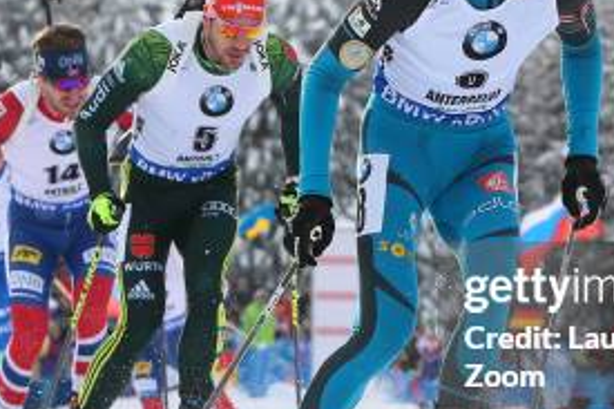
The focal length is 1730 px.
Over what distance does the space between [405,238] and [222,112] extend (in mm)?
2202

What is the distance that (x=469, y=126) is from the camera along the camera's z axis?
222 inches

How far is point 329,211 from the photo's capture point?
5235mm

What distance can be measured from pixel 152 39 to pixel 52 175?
160cm

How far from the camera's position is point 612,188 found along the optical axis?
44.3 metres

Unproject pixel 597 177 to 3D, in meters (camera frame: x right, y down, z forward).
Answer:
(0.96, -0.09, 5.74)

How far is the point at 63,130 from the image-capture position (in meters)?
8.77

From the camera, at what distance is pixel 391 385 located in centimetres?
2400

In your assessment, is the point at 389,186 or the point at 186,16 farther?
the point at 186,16

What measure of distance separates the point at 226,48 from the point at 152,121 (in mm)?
498

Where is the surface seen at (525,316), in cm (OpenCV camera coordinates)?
(140, 71, 1105)

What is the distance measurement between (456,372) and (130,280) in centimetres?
222

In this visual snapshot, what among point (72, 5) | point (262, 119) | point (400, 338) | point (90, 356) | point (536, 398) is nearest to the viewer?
point (400, 338)

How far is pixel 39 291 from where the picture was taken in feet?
28.4

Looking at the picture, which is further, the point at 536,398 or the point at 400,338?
the point at 536,398

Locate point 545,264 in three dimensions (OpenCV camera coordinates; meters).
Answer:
(1.84, 0.47, 13.35)

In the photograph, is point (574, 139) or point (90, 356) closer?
point (574, 139)

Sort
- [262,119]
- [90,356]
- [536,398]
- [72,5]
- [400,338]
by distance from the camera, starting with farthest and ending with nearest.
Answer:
[72,5], [262,119], [90,356], [536,398], [400,338]

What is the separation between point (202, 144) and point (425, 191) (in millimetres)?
2074

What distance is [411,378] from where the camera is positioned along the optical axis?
81.2 feet

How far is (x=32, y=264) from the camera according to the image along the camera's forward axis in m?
8.68

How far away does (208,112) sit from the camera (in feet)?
24.5

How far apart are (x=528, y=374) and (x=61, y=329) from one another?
13.7m
